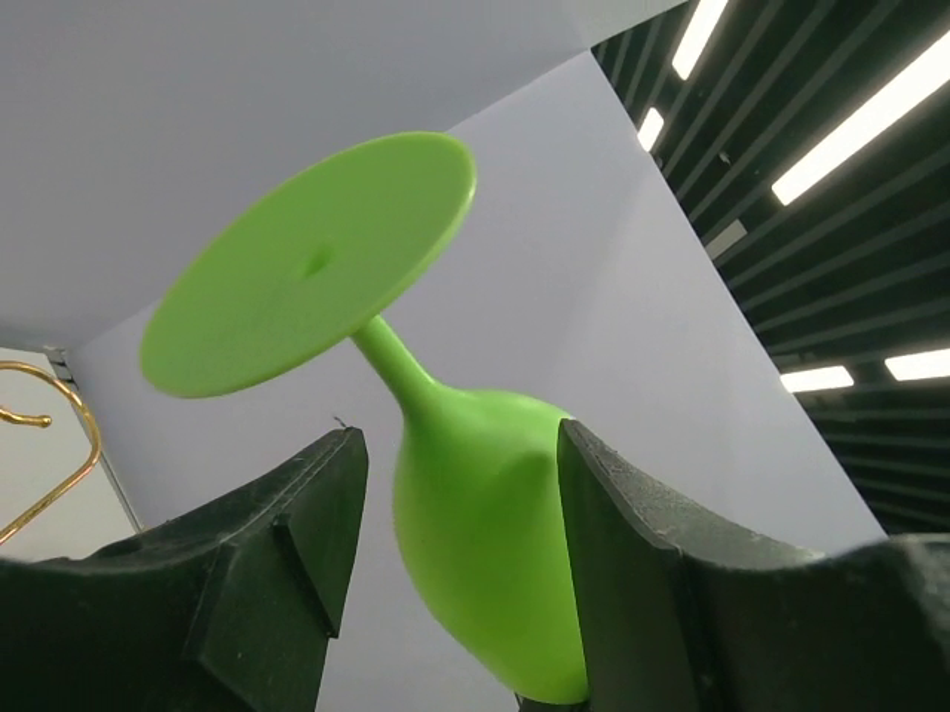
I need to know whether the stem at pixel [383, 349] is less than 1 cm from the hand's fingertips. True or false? false
